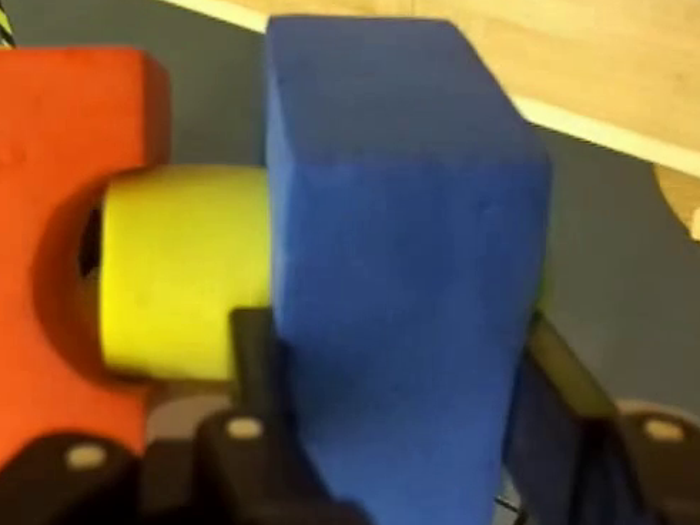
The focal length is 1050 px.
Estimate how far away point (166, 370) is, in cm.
17.3
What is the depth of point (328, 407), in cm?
15.6
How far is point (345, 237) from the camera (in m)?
0.145
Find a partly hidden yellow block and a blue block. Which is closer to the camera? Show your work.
Partly hidden yellow block: at (187, 236), depth ≈ 16.7 cm
Blue block: at (409, 169), depth ≈ 14.1 cm
Depths: 14.1 < 16.7
Closer: blue block
